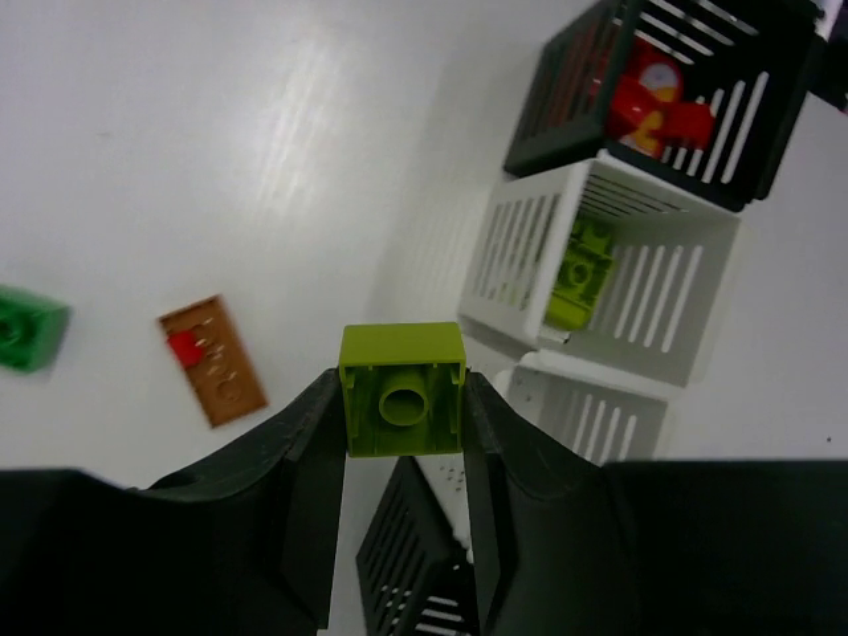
Turning the photo upside down by spinning it 180 degrees, on which side would the black bin located at column 742, row 119 appear, left or right?
left

Raising the minimum range of a depth filter until one of the dark green brick located at column 27, row 330 or the yellow-green brick located at column 403, row 392 is dropped, which goes first?
the yellow-green brick

Is a right pan the correct fix for the orange-brown plate located at column 212, row 361 being off-centre?
no

Suppose the dark green brick located at column 27, row 330 were placed in the yellow-green brick located at column 403, row 392's spot. Would it appear larger in the camera image than it does now?
yes

